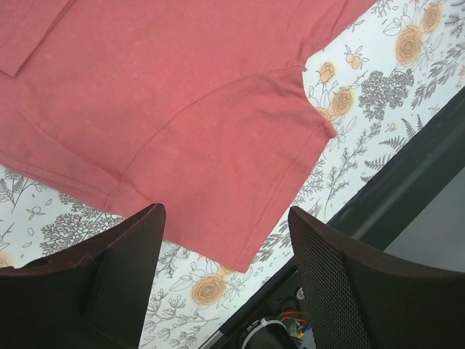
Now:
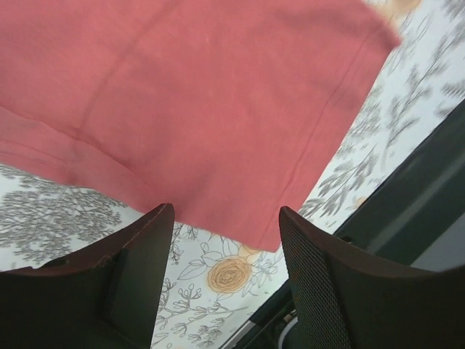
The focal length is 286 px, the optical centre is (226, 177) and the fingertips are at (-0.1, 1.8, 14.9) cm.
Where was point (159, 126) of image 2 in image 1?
[175, 176]
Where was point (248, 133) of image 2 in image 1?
[234, 184]
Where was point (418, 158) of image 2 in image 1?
[349, 209]
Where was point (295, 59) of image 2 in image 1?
[269, 139]
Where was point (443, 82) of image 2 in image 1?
[365, 159]
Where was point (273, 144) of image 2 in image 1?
[250, 193]
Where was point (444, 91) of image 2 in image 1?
[366, 164]
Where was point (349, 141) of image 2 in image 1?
[302, 194]
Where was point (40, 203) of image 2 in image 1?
[81, 223]
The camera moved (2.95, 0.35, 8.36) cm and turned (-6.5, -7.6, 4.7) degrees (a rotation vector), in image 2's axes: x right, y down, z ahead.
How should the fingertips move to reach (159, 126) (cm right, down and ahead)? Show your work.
Match in image 1: (175, 176)
Lens distortion: small
Corrected for the turn = (175, 176) rotated by (6.5, 7.6, -4.7) degrees = (212, 146)
Parallax in x = 212 - 159 = 53 px
Pixels from centre = 212 - 226 = -14 px
Depth = (focal length × move right - pixels from centre × move ahead) / parallax = (286 × 2.95 - (-14) × 8.36) / 53 = (843.7 - (-117.04)) / 53 = 960.74 / 53 = 18.1 cm
Right of the camera = (x - centre x) × depth / focal length = (159 - 226) × 18.1 / 286 = -4.2 cm
Down from the camera = (y - centre y) × depth / focal length = (126 - 177) × 18.1 / 286 = -3.2 cm
From the fingertips = (right, down, depth) - fingertips = (-4.2, -3.2, 18.1) - (-0.1, 1.8, 14.9) = (-4.1, -5.0, 3.2) cm
Between the fingers? no
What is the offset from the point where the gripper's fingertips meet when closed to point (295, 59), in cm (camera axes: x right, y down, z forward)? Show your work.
Match in image 1: (269, 139)
Lens distortion: small
Corrected for the turn = (269, 139) rotated by (6.5, 7.6, -4.7) degrees = (305, 98)
Parallax in y = 98 - 59 = 39 px
Pixels from centre = 98 - 177 = -79 px
Depth = (focal length × move down - pixels from centre × move ahead) / parallax = (286 × 0.35 - (-79) × 8.36) / 39 = (100.1 - (-660.44)) / 39 = 760.54 / 39 = 19.5 cm
Right of the camera = (x - centre x) × depth / focal length = (295 - 226) × 19.5 / 286 = 4.7 cm
Down from the camera = (y - centre y) × depth / focal length = (59 - 177) × 19.5 / 286 = -8.0 cm
From the fingertips = (right, down, depth) - fingertips = (4.7, -8.0, 19.5) - (-0.1, 1.8, 14.9) = (4.8, -9.8, 4.6) cm
Between the fingers? no
